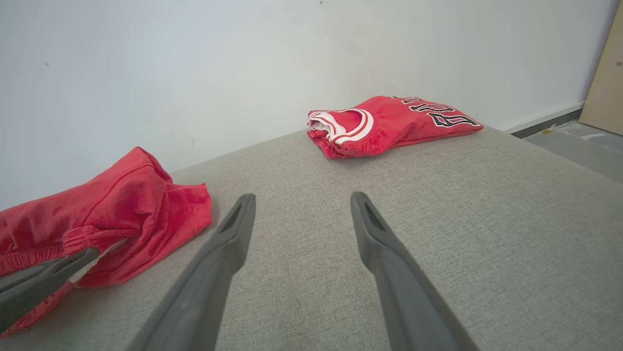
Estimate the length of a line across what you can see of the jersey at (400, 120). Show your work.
Real span ≈ 20.8 cm
Edges: (312, 140), (454, 108)
Span in pixels = √((454 - 312)² + (140 - 108)²) = 146 px
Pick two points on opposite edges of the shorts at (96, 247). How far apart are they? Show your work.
Real span ≈ 9.8 cm
Edges: (68, 189), (114, 284)
Span in pixels = √((114 - 68)² + (284 - 189)²) = 106 px
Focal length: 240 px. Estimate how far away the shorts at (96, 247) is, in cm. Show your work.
Distance from the camera = focal length × real span / span in pixels = 240 × 9.8 / 106 = 22.2 cm
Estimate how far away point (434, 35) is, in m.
0.566
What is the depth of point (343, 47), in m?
0.540
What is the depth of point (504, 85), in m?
0.668
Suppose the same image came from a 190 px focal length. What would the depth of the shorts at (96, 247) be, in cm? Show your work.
Distance from the camera = focal length × real span / span in pixels = 190 × 9.8 / 106 = 17.6 cm
